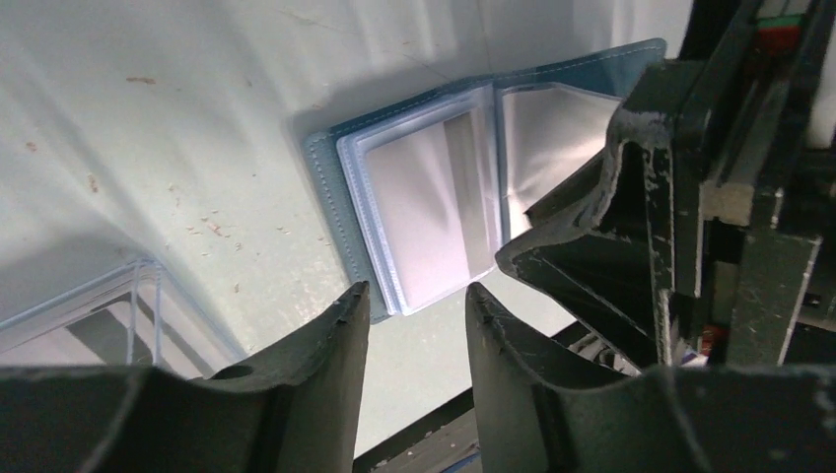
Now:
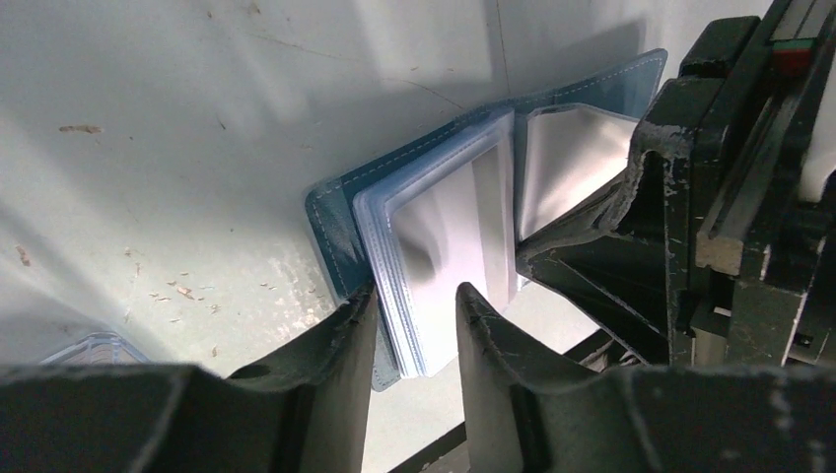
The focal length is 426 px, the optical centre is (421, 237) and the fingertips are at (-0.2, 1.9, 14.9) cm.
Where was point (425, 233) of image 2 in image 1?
[400, 183]
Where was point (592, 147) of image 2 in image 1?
[573, 124]
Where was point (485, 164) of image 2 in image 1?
[460, 127]
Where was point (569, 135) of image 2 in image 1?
[548, 112]
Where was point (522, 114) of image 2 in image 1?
[499, 89]
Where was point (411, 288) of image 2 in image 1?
[389, 234]
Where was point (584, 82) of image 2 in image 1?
[564, 63]
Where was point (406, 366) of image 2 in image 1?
[392, 305]
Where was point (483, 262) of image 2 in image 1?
[460, 223]
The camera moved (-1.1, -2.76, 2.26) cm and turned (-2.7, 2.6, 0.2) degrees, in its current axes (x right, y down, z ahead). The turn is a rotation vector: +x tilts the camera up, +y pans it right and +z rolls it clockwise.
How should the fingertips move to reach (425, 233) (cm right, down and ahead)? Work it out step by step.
Match in image 1: (400, 183)
Lens distortion: small
With the camera's turn undone = (400, 183) rotated by (2.7, -2.6, -0.2) degrees = (380, 162)
Parallax in y = 162 - 233 = -71 px
Pixels from centre = 162 - 237 = -75 px
Depth = (focal length * move down - pixels from centre * move ahead) / parallax = (426 * (-2.76) - (-75) * 2.26) / (-71) = (-1175.76 - (-169.5)) / (-71) = -1006.26 / (-71) = 14.2 cm
Right of the camera = (x - centre x) * depth / focal length = (425 - 421) * 14.2 / 426 = 0.1 cm
Down from the camera = (y - centre y) * depth / focal length = (233 - 237) * 14.2 / 426 = -0.1 cm
From the fingertips = (right, down, depth) - fingertips = (0.1, -0.1, 14.2) - (-0.2, 1.9, 14.9) = (0.3, -2.0, -0.7) cm
If I closed now, would that point be between the fingertips? no
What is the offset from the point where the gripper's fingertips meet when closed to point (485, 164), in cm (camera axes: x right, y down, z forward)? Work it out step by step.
Match in image 1: (460, 127)
Lens distortion: small
With the camera's turn undone = (460, 127) rotated by (2.7, -2.6, -0.2) degrees = (441, 106)
Parallax in y = 106 - 164 = -58 px
Pixels from centre = 106 - 237 = -131 px
Depth = (focal length * move down - pixels from centre * move ahead) / parallax = (426 * (-2.76) - (-131) * 2.26) / (-58) = (-1175.76 - (-296.06)) / (-58) = -879.7 / (-58) = 15.2 cm
Right of the camera = (x - centre x) * depth / focal length = (485 - 421) * 15.2 / 426 = 2.3 cm
Down from the camera = (y - centre y) * depth / focal length = (164 - 237) * 15.2 / 426 = -2.6 cm
From the fingertips = (right, down, depth) - fingertips = (2.3, -2.6, 15.2) - (-0.2, 1.9, 14.9) = (2.5, -4.5, 0.3) cm
If I closed now, would that point be between the fingertips? no
